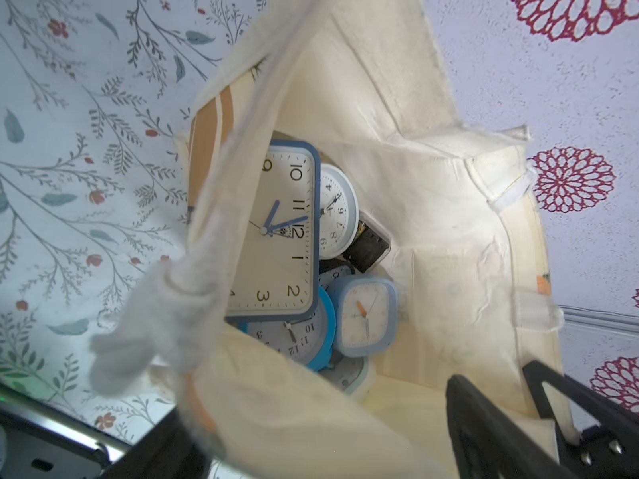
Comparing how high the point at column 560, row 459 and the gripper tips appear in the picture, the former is lower.
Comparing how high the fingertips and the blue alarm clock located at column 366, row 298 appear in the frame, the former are lower.
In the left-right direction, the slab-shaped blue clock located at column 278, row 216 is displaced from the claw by 5 centimeters left.
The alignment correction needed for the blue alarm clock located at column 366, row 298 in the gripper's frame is 3 centimeters right and 10 centimeters down.
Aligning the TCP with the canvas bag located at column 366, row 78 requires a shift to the right.
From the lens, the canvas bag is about 17 centimeters away.
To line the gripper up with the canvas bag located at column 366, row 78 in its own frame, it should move 2 centimeters right and 9 centimeters up.
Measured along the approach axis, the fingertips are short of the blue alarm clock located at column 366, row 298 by 17 centimeters.
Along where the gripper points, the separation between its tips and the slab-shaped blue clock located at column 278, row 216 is 13 centimeters.
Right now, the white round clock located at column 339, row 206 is 19 centimeters from the gripper tips.
